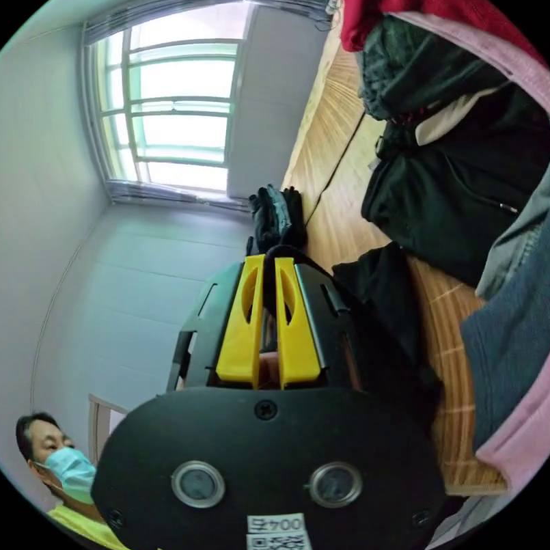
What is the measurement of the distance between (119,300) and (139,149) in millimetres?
2216

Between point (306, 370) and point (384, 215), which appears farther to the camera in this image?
point (384, 215)

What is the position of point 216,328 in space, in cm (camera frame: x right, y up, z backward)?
(-2.4, -2.2, -7.4)

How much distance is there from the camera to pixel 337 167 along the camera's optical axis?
57.6 cm

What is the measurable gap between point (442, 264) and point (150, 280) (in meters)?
2.69

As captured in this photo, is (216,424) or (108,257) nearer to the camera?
(216,424)

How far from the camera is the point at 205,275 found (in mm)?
2377

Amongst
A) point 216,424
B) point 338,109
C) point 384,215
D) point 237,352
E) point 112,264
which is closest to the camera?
point 216,424

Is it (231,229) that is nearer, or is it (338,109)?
(338,109)

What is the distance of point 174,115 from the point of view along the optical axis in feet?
5.36

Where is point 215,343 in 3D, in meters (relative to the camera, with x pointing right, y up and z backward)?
(-0.023, -0.027, -0.069)

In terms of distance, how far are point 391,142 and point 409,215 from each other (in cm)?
15.3

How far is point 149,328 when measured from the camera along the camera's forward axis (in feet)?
6.20

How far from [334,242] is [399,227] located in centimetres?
28.3

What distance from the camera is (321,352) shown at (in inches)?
2.63

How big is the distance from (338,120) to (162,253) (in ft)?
8.53

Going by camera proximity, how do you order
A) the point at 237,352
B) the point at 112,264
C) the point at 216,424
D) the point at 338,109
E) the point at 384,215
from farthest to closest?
1. the point at 112,264
2. the point at 338,109
3. the point at 384,215
4. the point at 237,352
5. the point at 216,424

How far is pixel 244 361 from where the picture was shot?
6.4 cm

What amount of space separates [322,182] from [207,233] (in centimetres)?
236.8

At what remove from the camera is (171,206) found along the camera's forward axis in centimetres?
274.2

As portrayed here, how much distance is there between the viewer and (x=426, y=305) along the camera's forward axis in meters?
0.23

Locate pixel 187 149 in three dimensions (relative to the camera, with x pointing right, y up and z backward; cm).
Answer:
(-125.1, 177.1, -218.8)

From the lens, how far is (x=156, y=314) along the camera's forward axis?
199.3 cm
